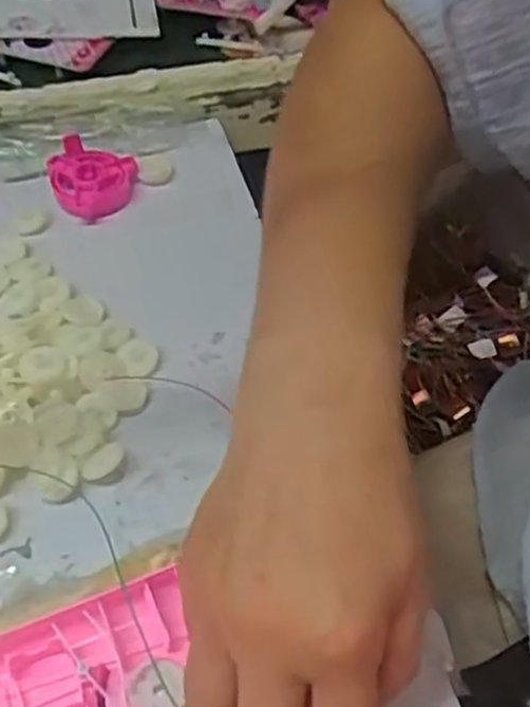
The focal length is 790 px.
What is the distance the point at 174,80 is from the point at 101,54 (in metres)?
0.066

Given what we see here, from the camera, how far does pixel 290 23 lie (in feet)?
2.087

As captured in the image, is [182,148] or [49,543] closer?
[49,543]

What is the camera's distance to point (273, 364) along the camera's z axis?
277 mm

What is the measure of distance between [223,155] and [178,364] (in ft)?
0.598

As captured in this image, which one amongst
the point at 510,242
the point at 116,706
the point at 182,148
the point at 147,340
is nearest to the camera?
the point at 116,706

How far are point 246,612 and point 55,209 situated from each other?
1.128ft

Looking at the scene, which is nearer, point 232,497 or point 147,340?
point 232,497

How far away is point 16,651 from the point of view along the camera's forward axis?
299mm

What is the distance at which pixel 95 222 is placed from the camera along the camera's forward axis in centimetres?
52.0

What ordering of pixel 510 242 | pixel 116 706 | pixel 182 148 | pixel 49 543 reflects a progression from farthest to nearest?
pixel 510 242 → pixel 182 148 → pixel 49 543 → pixel 116 706

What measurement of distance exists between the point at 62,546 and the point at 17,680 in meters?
0.083

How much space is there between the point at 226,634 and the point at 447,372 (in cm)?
65.4

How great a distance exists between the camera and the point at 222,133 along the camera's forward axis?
57.8cm

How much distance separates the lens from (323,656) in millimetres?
236

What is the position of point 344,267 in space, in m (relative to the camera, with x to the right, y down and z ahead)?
(0.030, -0.032, 0.301)

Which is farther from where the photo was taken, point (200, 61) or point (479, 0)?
point (200, 61)

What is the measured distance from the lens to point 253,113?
1.937ft

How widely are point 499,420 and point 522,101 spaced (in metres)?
0.218

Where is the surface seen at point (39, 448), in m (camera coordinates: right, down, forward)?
(-0.110, 0.047, 0.391)

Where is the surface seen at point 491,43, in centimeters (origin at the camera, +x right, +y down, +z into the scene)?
(8.7, -11.7, 31.1)

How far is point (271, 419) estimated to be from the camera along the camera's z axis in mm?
266

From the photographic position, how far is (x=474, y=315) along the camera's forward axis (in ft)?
2.892
